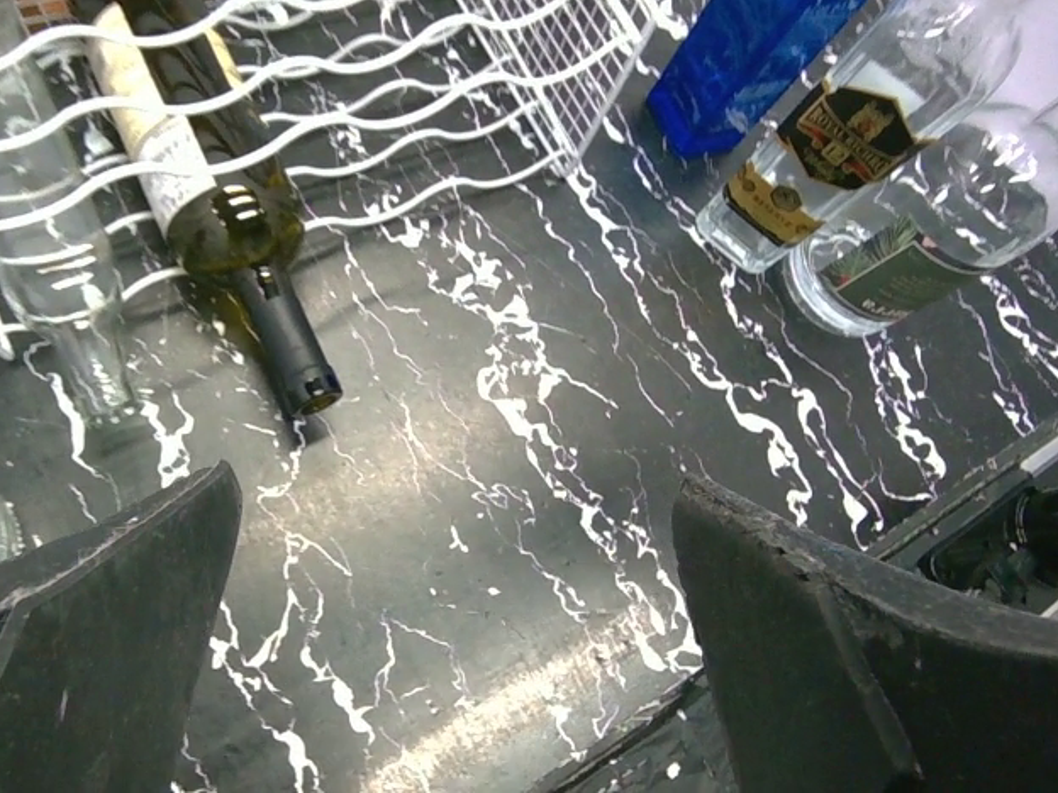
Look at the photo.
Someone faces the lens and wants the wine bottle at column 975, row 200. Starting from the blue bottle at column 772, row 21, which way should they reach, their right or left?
left
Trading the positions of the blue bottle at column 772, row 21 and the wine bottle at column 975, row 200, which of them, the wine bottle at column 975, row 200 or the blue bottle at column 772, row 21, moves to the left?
the wine bottle
